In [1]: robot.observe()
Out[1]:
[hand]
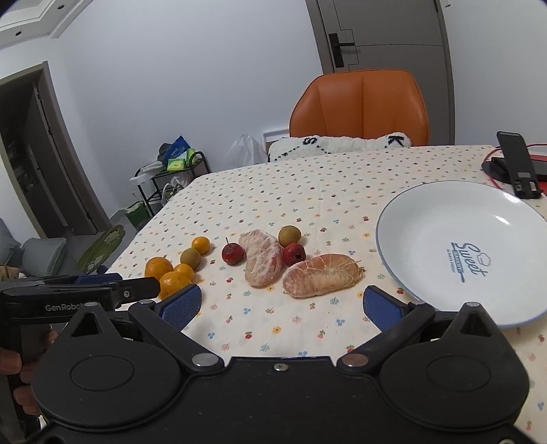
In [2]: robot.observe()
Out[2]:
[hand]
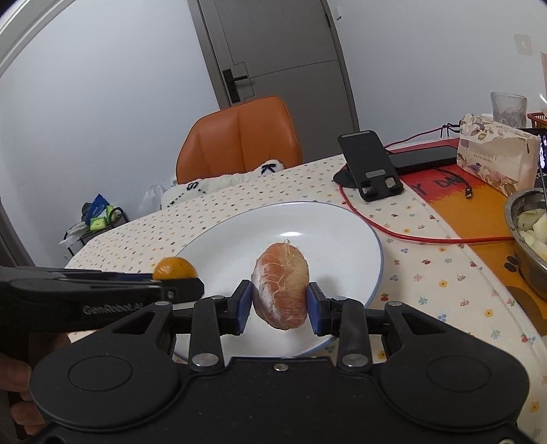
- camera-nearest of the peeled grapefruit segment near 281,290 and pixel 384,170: the peeled grapefruit segment near 281,290
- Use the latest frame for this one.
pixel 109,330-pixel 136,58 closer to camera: pixel 109,330
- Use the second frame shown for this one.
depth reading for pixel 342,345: 6.5 centimetres
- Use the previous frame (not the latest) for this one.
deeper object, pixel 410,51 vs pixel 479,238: pixel 410,51
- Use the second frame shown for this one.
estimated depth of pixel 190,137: 84.3 centimetres
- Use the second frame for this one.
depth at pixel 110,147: 151.8 centimetres
